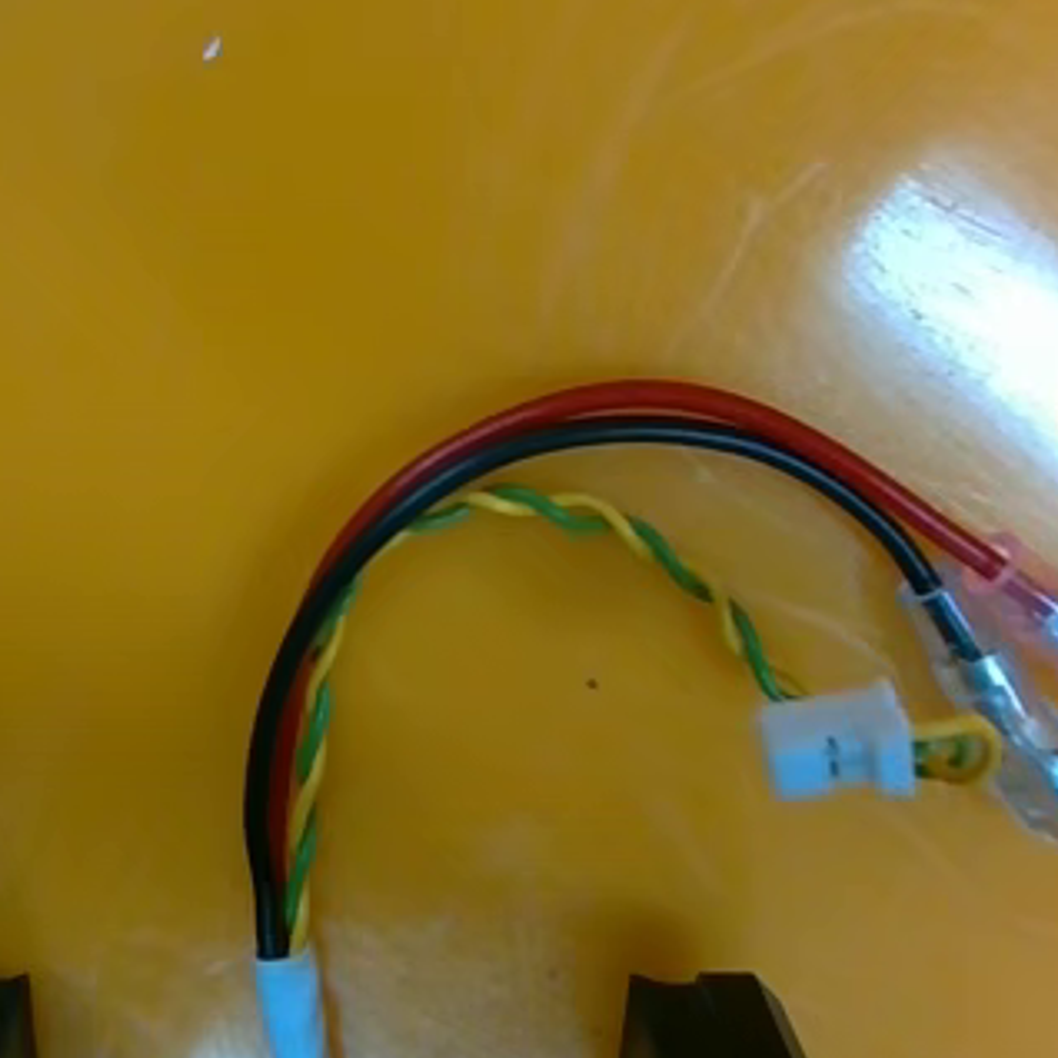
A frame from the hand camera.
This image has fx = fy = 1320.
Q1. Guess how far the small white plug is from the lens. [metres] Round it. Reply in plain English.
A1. Looks like 0.10 meters.

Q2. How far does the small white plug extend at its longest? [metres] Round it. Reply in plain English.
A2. I'd say 0.01 meters.

